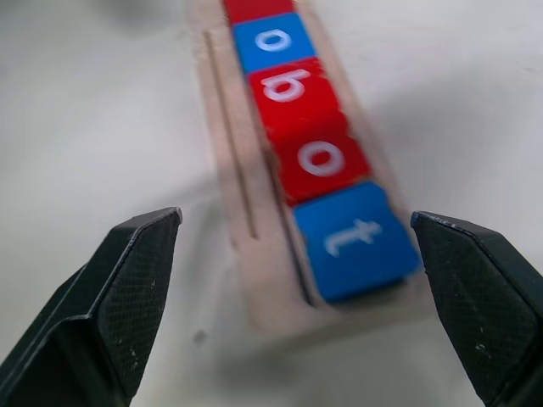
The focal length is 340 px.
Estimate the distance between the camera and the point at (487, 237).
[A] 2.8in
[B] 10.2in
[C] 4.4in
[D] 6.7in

[A]

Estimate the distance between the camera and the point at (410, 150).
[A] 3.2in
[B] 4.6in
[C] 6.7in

[B]

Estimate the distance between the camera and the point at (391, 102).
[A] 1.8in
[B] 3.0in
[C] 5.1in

[C]

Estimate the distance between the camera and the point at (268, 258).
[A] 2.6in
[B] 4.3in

[B]

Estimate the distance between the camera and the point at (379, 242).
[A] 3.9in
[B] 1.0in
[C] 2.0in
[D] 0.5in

[A]

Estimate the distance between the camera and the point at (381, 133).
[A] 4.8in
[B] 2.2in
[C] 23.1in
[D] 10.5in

[A]

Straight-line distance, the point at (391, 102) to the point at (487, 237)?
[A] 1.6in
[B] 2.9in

[B]

